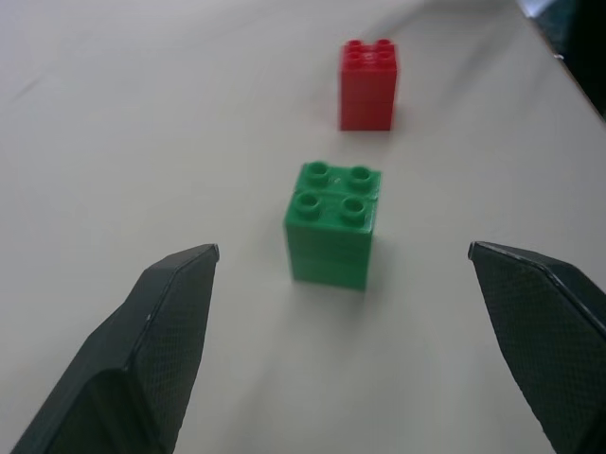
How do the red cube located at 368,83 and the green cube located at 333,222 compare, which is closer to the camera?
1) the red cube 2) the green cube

2)

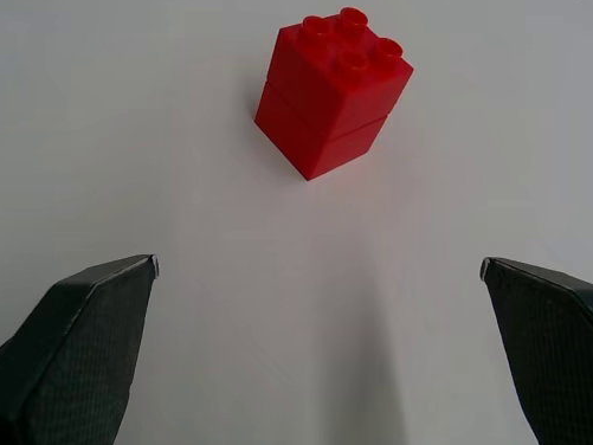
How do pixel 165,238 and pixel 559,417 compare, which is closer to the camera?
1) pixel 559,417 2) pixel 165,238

1)

